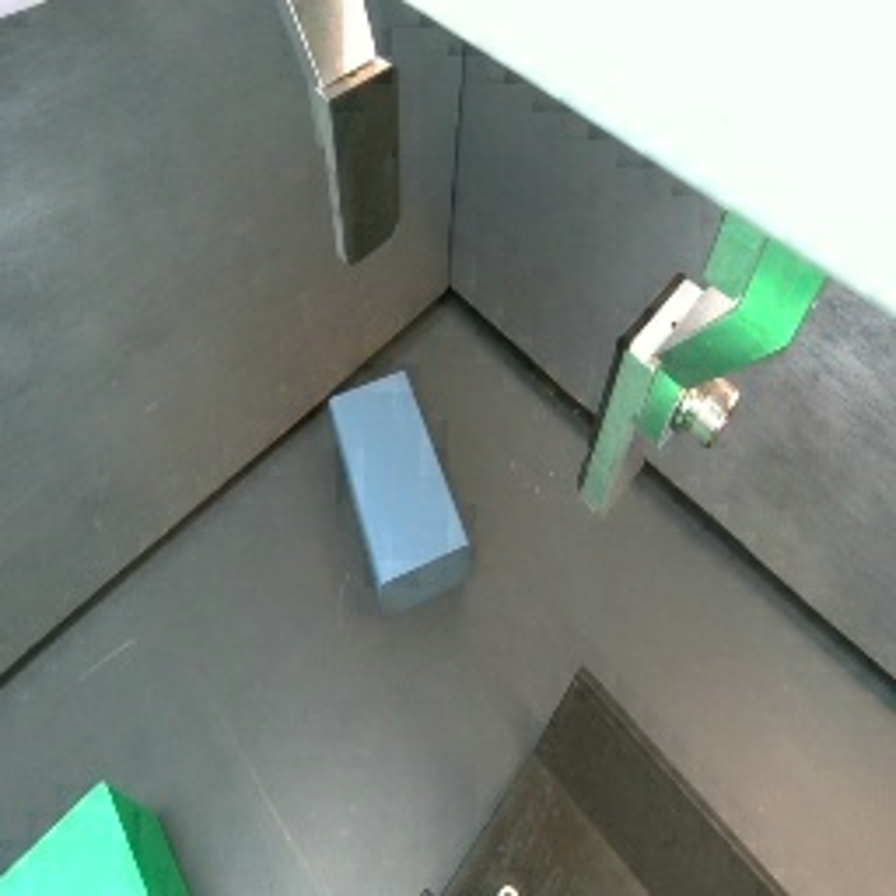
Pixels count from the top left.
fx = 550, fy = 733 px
**What is the distance between the camera and the block at <414, 537>? A rough figure will do. Write numbers in words.**
Two hundred eighty-six millimetres.

**will need to grip the block at <414, 537>, how wide is it
A rough figure will do. Write numbers in words.**
Forty-six millimetres.

